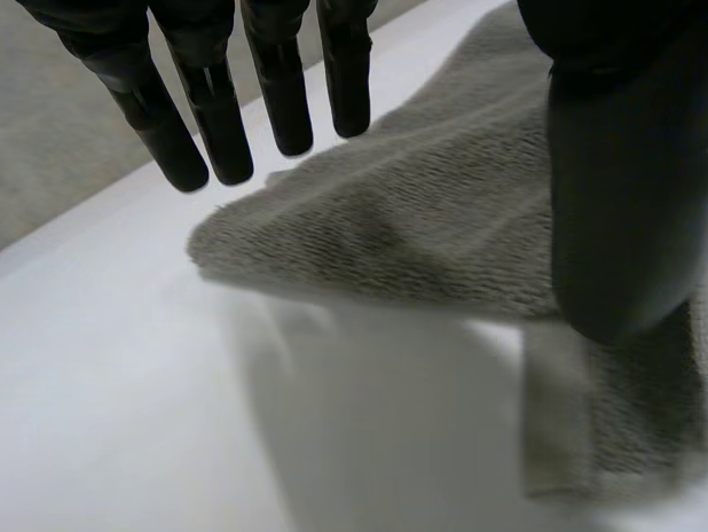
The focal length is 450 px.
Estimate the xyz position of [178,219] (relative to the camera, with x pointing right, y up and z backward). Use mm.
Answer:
(-184, 49, -468)

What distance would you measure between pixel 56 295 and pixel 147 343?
0.602 feet

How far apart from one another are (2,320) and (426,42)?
566 millimetres

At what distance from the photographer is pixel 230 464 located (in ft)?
0.771

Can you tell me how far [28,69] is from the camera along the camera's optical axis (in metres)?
0.559

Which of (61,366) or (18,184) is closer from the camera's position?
(61,366)

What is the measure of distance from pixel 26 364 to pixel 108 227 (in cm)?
20.7

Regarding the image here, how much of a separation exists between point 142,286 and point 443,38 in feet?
1.468

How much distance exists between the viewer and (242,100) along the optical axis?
2.212 ft

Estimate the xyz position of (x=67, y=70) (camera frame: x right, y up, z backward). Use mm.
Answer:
(-370, 252, -575)

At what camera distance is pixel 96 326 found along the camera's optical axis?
372 mm

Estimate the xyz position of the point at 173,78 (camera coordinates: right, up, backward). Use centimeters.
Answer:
(-25.2, 26.2, -62.5)

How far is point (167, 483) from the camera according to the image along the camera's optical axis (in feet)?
0.788

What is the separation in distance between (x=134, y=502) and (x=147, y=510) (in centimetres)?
1.1

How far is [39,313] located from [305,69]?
49.5 centimetres

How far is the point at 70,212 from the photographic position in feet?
2.061

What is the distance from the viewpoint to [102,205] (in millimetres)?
594

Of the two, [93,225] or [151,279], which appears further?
[93,225]

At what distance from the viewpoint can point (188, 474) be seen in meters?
0.240

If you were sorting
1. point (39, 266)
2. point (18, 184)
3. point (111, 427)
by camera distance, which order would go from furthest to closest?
1. point (18, 184)
2. point (39, 266)
3. point (111, 427)

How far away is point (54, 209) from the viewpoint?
0.633m

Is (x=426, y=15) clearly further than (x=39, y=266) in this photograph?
Yes

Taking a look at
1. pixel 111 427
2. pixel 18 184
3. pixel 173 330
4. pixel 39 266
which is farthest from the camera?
pixel 18 184
